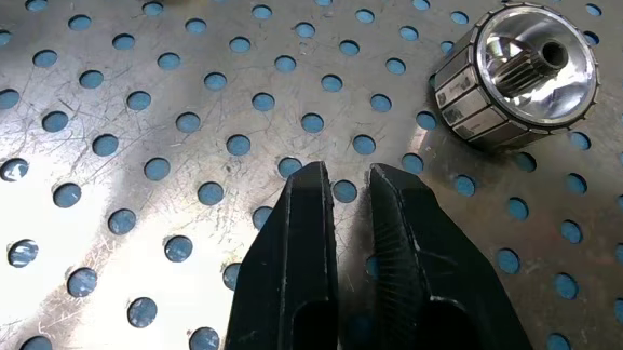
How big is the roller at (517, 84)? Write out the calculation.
True span ~ 3.3 cm
Endpoints: (484, 18), (542, 134)
Span in pixels = sqrt((542 - 484)**2 + (134 - 18)**2) = 130 px
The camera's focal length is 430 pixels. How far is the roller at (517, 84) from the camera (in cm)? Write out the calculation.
Distance = focal length * true span / span in pixels = 430 * 3.3 / 130 = 10.9 cm
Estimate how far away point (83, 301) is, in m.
0.091
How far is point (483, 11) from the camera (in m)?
0.145
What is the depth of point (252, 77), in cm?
12.1
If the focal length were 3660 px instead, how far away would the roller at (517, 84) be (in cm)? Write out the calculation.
Distance = focal length * true span / span in pixels = 3660 * 3.3 / 130 = 92.9 cm
